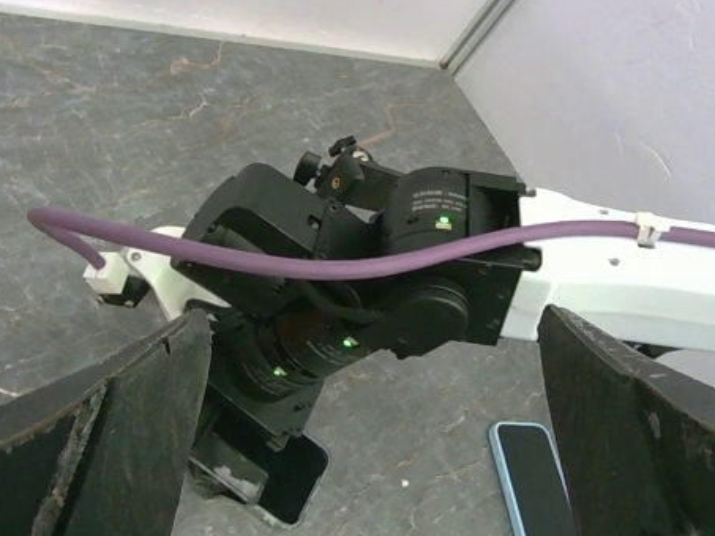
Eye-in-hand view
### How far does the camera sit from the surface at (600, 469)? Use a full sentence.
In camera coordinates, the surface at (600, 469) has a depth of 107 mm.

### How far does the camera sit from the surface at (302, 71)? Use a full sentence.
In camera coordinates, the surface at (302, 71) has a depth of 800 mm.

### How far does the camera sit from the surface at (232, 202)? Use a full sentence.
In camera coordinates, the surface at (232, 202) has a depth of 283 mm.

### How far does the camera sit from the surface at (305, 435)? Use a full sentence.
In camera coordinates, the surface at (305, 435) has a depth of 501 mm.

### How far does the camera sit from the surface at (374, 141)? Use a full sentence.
In camera coordinates, the surface at (374, 141) has a depth of 795 mm.

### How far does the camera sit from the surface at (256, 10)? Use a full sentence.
In camera coordinates, the surface at (256, 10) has a depth of 780 mm.

